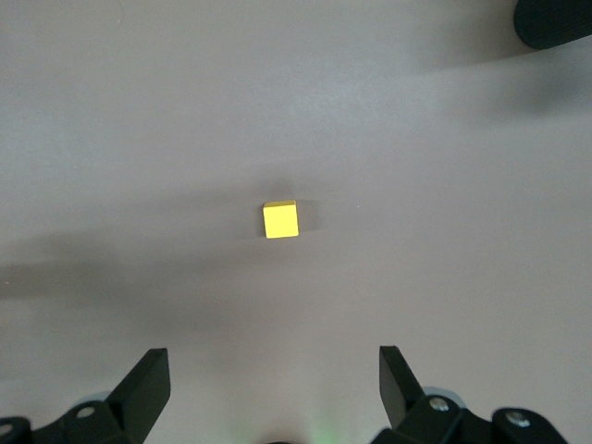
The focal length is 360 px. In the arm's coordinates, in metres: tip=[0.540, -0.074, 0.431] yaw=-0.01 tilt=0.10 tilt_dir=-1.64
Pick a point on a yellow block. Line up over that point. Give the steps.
Yellow block: pixel (280, 216)
Spot straight below the gripper: (289, 208)
Gap right in the picture ~ -0.014 m
Gap up in the picture ~ -0.013 m
Picture right, in the arm's axes = (cos(yaw), sin(yaw)) = (cos(-0.01), sin(-0.01)) = (1.000, -0.010)
Picture up, in the arm's axes = (-sin(yaw), cos(yaw)) = (0.010, 1.000)
Move = gap right * picture right + gap up * picture up = -0.014 * (1.000, -0.010) + (-0.013) * (0.010, 1.000) = (-0.014, -0.013) m
Target = tip + move = (0.540, -0.074) + (-0.014, -0.013) = (0.526, -0.087) m
Length of the move = sqrt((-0.014)**2 + (-0.013)**2) = 0.019 m
Lined up already (within 0.02 m)? 0.019 < 0.02, so yes
